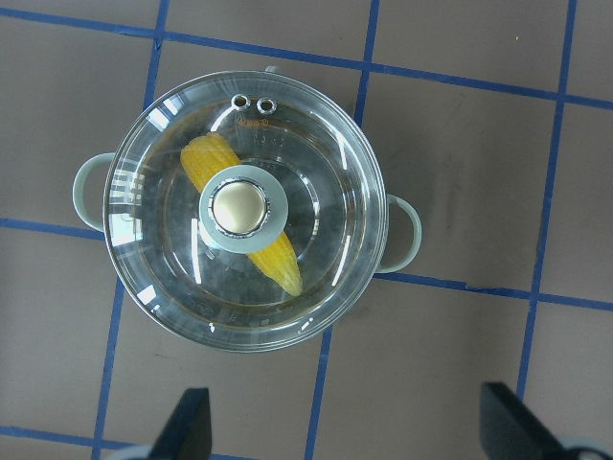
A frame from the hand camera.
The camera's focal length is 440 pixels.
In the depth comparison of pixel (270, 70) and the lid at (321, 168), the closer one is the lid at (321, 168).
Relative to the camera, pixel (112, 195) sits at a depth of 37.8 cm.
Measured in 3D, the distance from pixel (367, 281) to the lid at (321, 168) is 11.9 cm.
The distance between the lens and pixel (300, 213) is 44.3 cm.
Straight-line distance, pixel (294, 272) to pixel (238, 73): 19.0 cm.
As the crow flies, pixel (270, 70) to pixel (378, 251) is 26.1 cm.
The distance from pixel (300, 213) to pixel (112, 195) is 17.2 cm.
